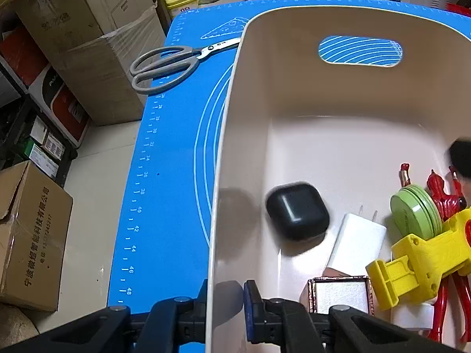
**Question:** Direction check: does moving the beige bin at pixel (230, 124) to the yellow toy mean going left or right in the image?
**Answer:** right

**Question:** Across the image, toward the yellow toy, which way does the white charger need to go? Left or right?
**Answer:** right

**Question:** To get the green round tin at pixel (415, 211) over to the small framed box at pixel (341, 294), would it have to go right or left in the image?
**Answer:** left

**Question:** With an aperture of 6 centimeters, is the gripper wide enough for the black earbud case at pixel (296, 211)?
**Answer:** yes

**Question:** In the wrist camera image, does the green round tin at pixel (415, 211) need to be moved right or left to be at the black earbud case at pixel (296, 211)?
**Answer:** left

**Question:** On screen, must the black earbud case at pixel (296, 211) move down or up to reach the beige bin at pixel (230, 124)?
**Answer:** up

